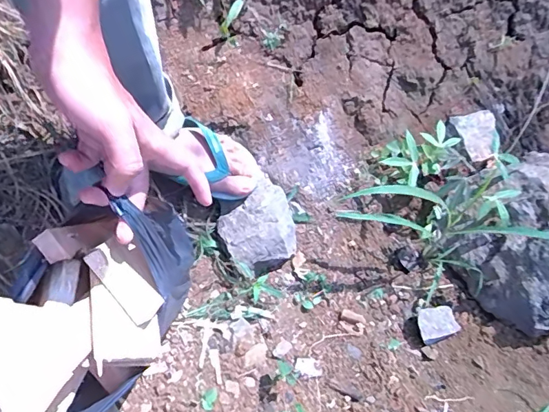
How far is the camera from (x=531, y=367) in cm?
64.0

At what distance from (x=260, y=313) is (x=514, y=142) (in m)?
0.604

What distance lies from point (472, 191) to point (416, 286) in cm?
17.8

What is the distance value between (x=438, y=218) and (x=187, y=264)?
17.78 inches

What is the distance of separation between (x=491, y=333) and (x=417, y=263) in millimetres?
160

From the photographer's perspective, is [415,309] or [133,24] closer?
[133,24]

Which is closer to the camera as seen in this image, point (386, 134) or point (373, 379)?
point (373, 379)

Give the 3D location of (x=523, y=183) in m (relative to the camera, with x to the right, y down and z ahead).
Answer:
(0.383, -0.034, 0.681)

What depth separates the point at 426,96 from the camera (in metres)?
0.859

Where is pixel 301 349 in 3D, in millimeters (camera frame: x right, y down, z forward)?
(39, 209, 659)

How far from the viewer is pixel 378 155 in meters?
0.829

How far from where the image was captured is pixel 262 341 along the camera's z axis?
2.137 ft

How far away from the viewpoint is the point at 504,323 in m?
0.651

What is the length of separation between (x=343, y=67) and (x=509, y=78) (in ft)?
1.064

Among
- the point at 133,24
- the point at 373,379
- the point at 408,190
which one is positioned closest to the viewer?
the point at 133,24

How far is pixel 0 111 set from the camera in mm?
700

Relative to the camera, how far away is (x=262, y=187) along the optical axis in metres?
0.700

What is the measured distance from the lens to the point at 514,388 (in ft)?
2.063

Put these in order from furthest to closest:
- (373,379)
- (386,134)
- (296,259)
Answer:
(386,134)
(296,259)
(373,379)

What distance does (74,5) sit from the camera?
300mm

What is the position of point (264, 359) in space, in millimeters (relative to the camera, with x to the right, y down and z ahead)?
(-13, 215, 633)

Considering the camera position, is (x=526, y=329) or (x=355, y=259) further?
(x=355, y=259)

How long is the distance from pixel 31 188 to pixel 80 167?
1.158 feet
